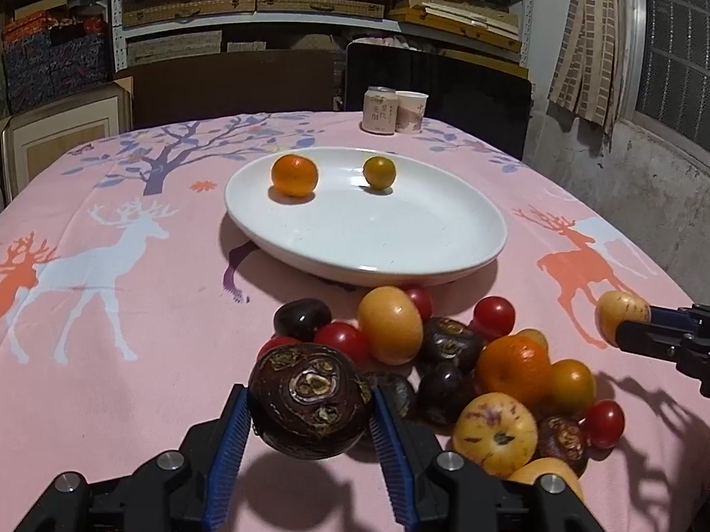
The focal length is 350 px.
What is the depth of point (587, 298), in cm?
25.9
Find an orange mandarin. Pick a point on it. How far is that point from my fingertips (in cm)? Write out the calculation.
Where the fingertips would meet: pixel (308, 399), depth ~ 13.1 cm
Orange mandarin: pixel (293, 175), depth ~ 32.1 cm
Forward = object depth - fingertip depth = 32.1 - 13.1 = 19.0 cm
Right of the fingertips ~ -1.4 cm
Down from the fingertips ~ -16.1 cm
Distance = sqrt(forward**2 + right**2 + down**2) = sqrt(19.0**2 + (-1.4)**2 + (-16.1)**2) = 24.9 cm
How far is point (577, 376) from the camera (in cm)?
15.6
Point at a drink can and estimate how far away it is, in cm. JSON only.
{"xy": [379, 108], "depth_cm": 57.7}
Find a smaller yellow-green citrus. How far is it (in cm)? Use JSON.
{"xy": [379, 172], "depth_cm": 35.3}
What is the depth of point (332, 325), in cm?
19.0
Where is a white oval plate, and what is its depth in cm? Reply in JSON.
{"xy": [371, 239], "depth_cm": 29.7}
